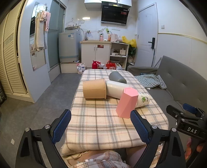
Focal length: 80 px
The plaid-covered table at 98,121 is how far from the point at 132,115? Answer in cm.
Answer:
16.4
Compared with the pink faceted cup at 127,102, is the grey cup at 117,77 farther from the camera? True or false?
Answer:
true
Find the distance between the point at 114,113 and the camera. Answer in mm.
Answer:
276
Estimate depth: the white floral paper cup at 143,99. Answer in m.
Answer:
0.268
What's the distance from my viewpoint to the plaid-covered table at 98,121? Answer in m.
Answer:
0.242
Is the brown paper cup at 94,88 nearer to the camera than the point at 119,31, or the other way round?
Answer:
brown paper cup at 94,88
